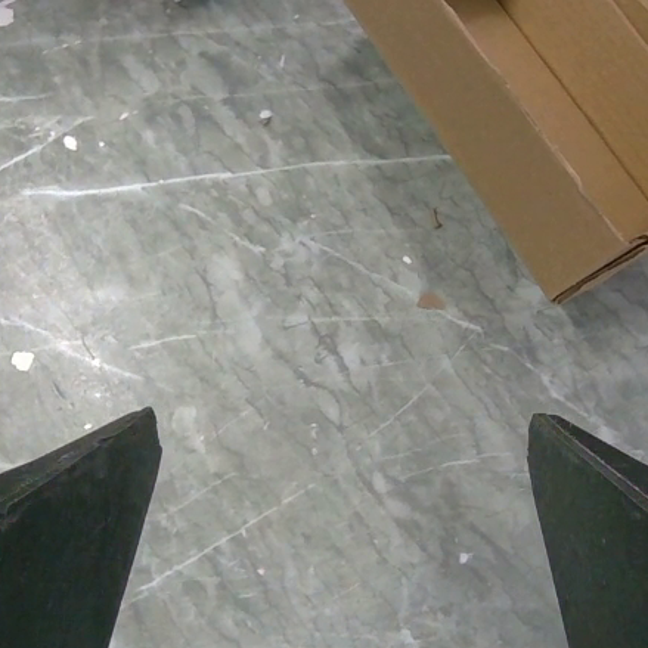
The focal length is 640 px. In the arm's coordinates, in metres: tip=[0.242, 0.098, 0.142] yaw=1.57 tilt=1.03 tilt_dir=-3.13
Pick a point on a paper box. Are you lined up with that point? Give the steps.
Paper box: at (614, 107)
Going straight down, the gripper lands at: (360, 442)
Gap right in the image ≈ 0.117 m
Gap up in the image ≈ 0.152 m
Image right, in the arm's axes = (cos(yaw), sin(yaw)) = (cos(1.57), sin(1.57)) = (0.001, 1.000)
Image up, in the arm's axes = (-sin(yaw), cos(yaw)) = (-1.000, 0.001)
Move = gap right * image right + gap up * image up = 0.117 * (0.001, 1.000) + 0.152 * (-1.000, 0.001) = (-0.152, 0.117) m
Target = tip + move = (0.242, 0.098) + (-0.152, 0.117) = (0.090, 0.215) m
Distance to move = sqrt((-0.152)^2 + 0.117^2) = 0.192 m
Lined up (within 0.02 m)? 0.192 >= 0.02, so no
